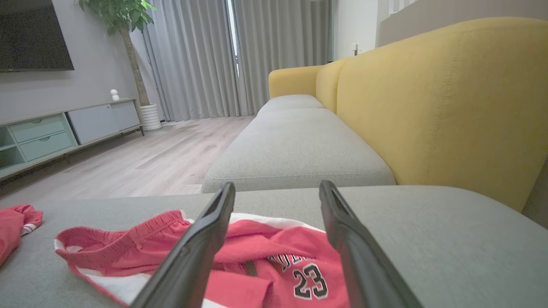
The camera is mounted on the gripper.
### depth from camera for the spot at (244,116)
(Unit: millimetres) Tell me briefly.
The range from the camera to the spot at (244,116) is 3588mm.

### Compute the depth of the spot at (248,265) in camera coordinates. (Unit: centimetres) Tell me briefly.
Looking through the camera, the spot at (248,265) is about 22.7cm away.

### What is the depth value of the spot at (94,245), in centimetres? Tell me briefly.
The distance between the lens and the spot at (94,245) is 26.9cm.

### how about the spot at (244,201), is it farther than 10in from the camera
Yes

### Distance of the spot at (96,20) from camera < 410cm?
Yes

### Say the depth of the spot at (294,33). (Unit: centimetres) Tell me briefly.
The estimated depth of the spot at (294,33) from the camera is 313.0cm.

